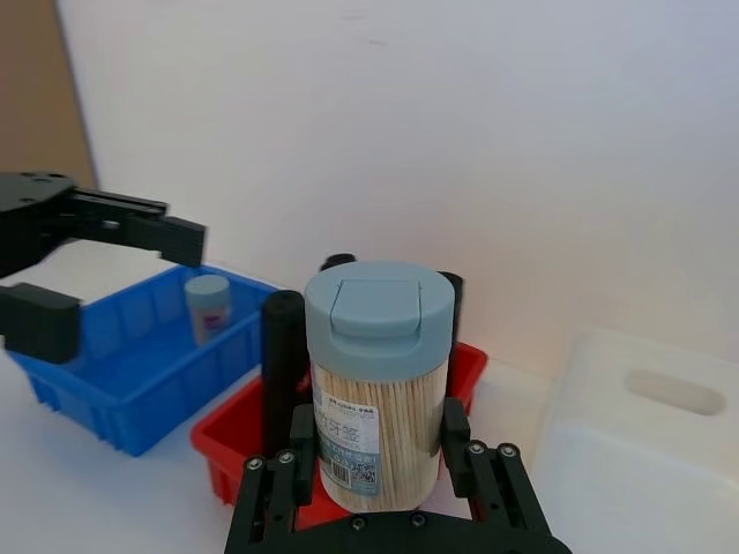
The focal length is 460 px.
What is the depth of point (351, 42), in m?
0.52
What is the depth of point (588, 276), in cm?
47.6
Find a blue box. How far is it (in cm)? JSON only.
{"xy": [155, 383], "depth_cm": 39.9}
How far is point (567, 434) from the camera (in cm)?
45.1
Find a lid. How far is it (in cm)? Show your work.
Pixel: (378, 316)
Edges: (306, 321), (452, 321)
Apparent span = 452 - 306 = 146 px
Physical span ≈ 4.3 cm
Depth = focal length * physical span / apparent span = 460 * 4.3 / 146 = 13.5 cm
